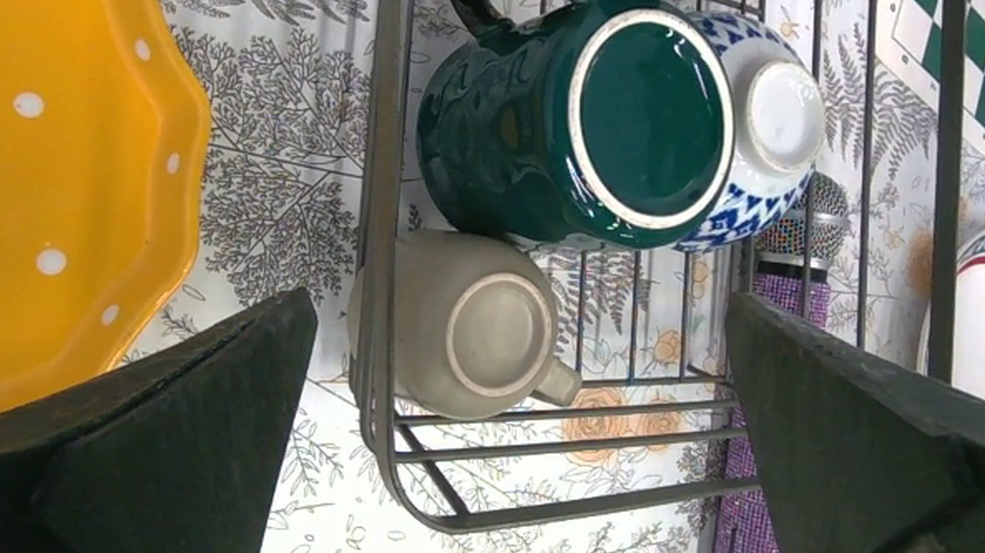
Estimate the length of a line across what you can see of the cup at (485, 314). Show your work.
Real size ≈ 5.8 cm
Edge pixels: (485, 238), (485, 417)
Size in pixels = 417 − 238 = 179 px
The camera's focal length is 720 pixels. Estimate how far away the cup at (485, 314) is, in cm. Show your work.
Distance from the camera = focal length × real size / size in pixels = 720 × 5.8 / 179 = 23.3 cm
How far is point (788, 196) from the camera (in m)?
0.313
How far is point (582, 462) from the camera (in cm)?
34.4
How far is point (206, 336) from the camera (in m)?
0.113
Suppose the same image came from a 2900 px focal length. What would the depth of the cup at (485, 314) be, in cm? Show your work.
Distance from the camera = focal length × real size / size in pixels = 2900 × 5.8 / 179 = 94.0 cm
